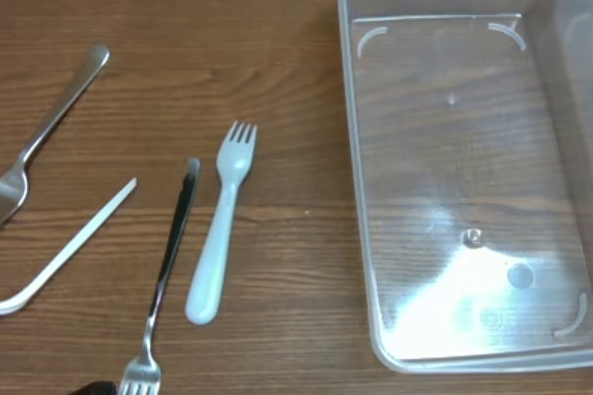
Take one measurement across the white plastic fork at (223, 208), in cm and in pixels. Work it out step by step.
Actual span ≈ 15.6 cm
Edges: (198, 322), (243, 123)
Span in pixels = √((243 − 198)² + (322 − 123)²) = 204 px
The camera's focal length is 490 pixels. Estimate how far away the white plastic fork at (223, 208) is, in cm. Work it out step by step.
Depth = focal length × actual span / span in pixels = 490 × 15.6 / 204 = 37.5 cm
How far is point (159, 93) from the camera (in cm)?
38.9
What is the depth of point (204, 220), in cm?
35.5
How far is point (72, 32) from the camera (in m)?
0.405
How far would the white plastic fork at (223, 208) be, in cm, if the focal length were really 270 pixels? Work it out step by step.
Depth = focal length × actual span / span in pixels = 270 × 15.6 / 204 = 20.6 cm
